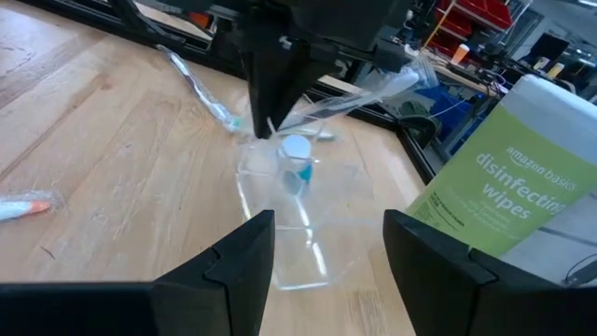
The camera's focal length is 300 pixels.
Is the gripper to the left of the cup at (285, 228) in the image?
No.
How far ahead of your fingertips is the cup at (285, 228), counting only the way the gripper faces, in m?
Close to 0.168 metres.
